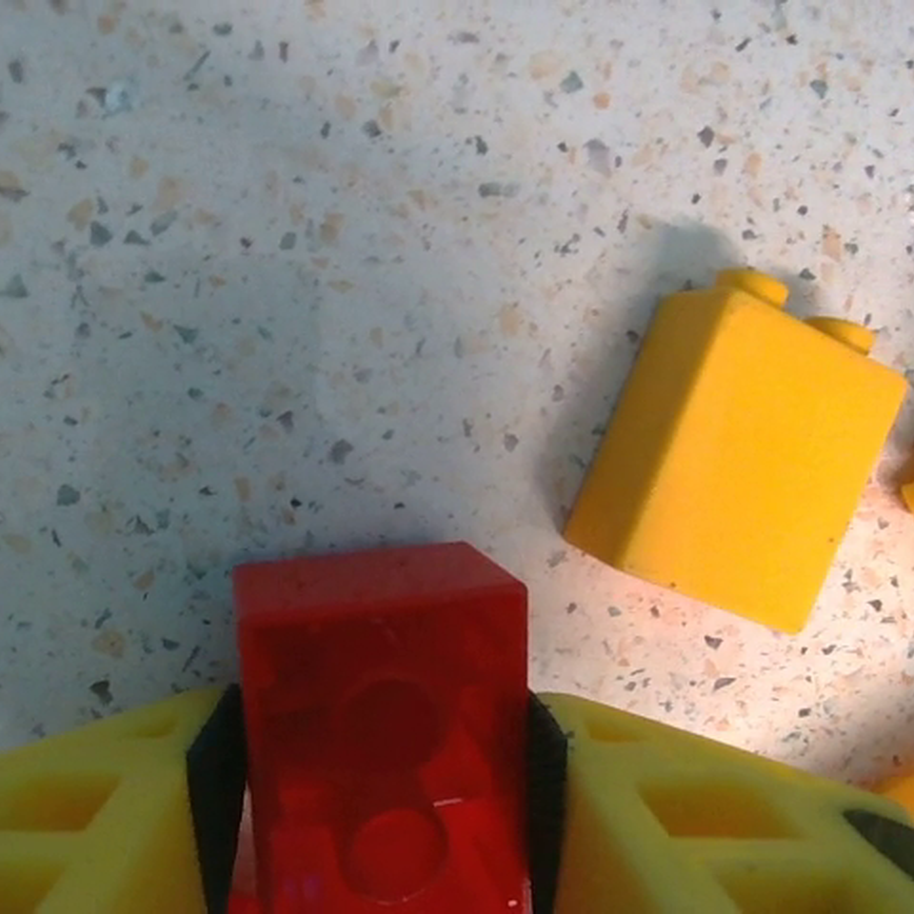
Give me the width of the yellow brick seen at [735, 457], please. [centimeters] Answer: Around 3.4 cm.
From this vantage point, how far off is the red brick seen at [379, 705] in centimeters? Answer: Around 8.2 cm.
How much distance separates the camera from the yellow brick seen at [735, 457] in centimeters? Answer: Around 9.5 cm.
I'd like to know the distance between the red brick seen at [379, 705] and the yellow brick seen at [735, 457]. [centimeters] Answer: Around 5.5 cm.
